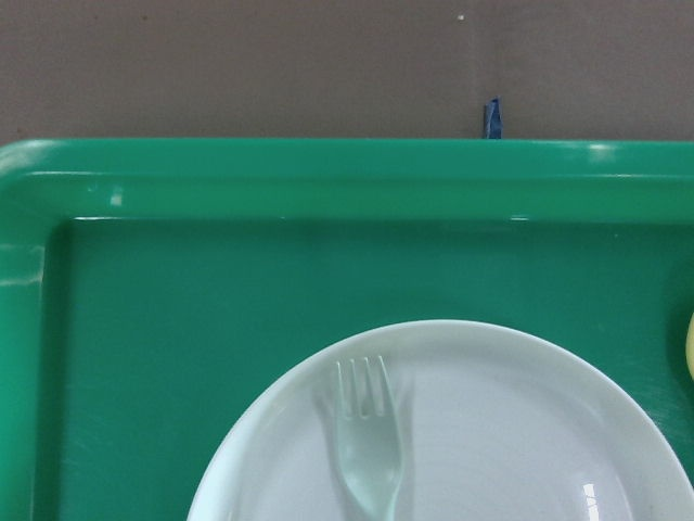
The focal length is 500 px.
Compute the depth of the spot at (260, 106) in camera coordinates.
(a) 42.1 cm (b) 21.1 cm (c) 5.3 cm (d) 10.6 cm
(b)
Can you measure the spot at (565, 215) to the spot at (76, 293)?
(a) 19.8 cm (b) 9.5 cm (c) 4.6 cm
(a)
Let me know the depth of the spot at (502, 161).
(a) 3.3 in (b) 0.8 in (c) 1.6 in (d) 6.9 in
(d)
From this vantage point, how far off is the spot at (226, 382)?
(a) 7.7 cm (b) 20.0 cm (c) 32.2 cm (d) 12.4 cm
(b)
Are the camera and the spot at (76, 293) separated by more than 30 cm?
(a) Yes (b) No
(b)
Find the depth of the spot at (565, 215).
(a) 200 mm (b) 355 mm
(a)
